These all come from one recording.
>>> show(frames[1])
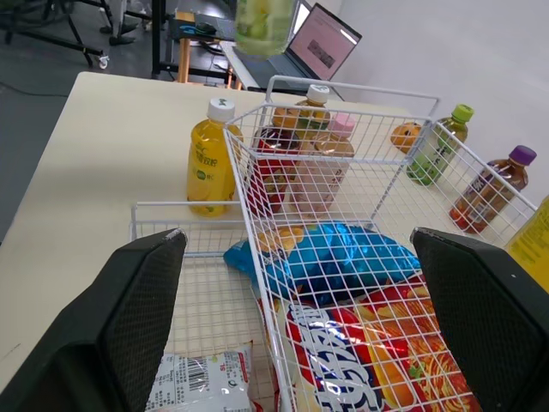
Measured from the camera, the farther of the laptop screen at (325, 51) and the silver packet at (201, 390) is the laptop screen.
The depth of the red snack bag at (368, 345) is 26 centimeters.
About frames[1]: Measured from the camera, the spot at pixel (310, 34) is 123 centimeters away.
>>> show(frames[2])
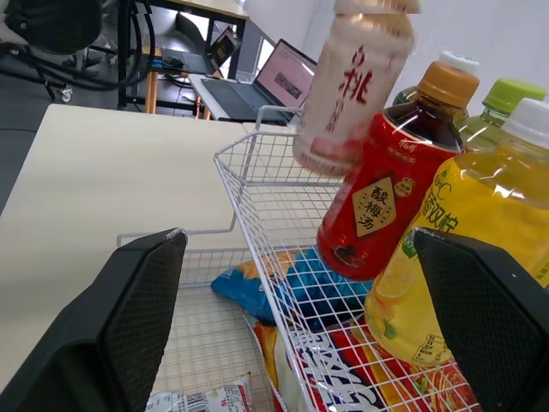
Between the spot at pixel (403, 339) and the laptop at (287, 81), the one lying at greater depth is the laptop at (287, 81).
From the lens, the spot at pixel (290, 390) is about 26 centimeters away.
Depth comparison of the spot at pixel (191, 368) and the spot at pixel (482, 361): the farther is the spot at pixel (191, 368).
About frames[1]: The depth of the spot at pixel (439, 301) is 9 centimeters.
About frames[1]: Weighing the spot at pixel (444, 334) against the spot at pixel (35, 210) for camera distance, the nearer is the spot at pixel (444, 334).
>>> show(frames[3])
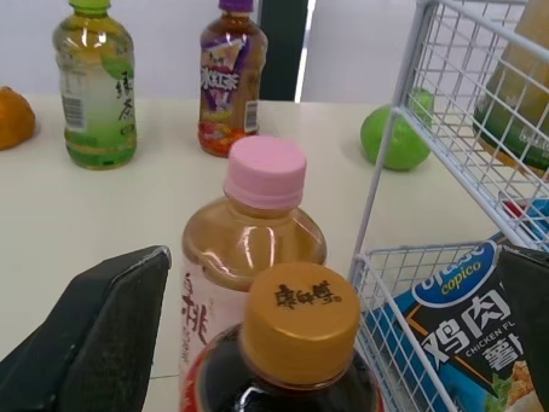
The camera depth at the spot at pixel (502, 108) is 20 centimeters.
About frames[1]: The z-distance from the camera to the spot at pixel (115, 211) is 42 centimeters.
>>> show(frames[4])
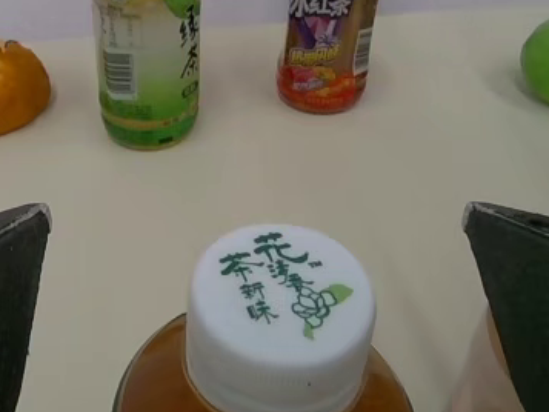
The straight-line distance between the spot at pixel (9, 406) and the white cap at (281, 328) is 4 centimeters.
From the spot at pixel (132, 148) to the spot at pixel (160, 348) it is 27 centimeters.
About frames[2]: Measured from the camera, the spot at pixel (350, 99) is 22 centimeters away.
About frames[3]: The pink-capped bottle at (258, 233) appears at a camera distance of 18 centimeters.
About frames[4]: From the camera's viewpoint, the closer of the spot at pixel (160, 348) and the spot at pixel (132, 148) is the spot at pixel (160, 348).
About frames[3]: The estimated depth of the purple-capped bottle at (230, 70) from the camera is 44 centimeters.
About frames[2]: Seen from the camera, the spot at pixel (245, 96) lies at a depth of 128 centimeters.
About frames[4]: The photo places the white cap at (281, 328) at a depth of 9 centimeters.
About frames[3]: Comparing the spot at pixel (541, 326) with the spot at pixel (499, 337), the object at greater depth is the spot at pixel (499, 337).
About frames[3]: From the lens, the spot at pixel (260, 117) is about 57 centimeters away.
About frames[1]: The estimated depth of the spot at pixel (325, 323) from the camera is 27 centimeters.
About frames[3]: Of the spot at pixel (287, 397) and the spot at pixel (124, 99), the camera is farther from the spot at pixel (124, 99).
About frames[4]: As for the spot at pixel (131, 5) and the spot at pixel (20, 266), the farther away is the spot at pixel (131, 5).
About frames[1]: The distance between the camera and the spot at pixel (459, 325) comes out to 8 centimeters.
